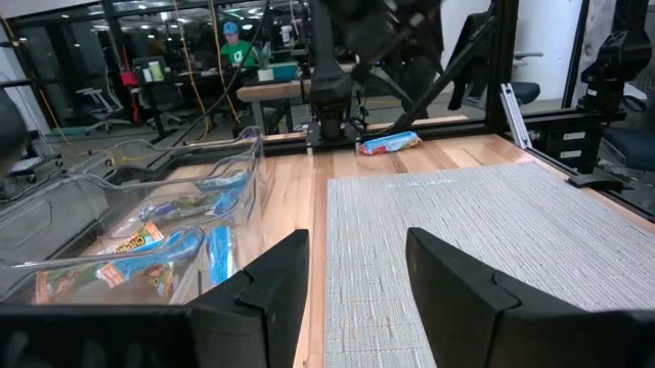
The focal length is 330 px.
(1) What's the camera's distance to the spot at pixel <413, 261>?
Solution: about 97 mm
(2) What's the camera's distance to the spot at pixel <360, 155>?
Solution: about 691 mm
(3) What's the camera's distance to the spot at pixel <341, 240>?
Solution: about 416 mm
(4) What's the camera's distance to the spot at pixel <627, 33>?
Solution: about 649 mm
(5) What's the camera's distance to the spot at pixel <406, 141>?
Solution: about 704 mm
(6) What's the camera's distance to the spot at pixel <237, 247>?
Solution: about 421 mm
